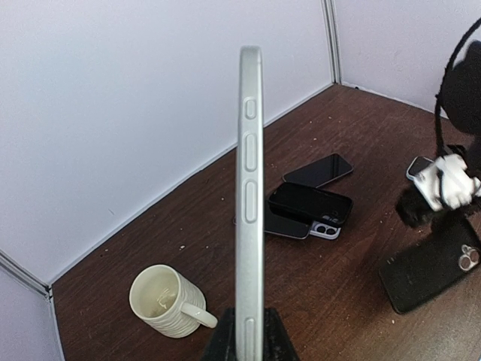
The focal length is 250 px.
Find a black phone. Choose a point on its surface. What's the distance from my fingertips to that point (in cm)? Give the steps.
Where the fingertips would meet: at (249, 319), depth ~ 9.3 cm
Black phone: at (308, 203), depth ~ 45.1 cm
Forward = object depth - fingertip depth = 45.1 - 9.3 = 35.8 cm
Right of the fingertips ~ 11.1 cm
Down from the fingertips ~ -2.6 cm
Distance = sqrt(forward**2 + right**2 + down**2) = sqrt(35.8**2 + 11.1**2 + (-2.6)**2) = 37.6 cm
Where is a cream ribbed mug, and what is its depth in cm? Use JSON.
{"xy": [164, 300], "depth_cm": 38.0}
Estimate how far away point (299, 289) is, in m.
0.368
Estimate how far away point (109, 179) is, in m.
0.530
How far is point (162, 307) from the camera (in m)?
0.376
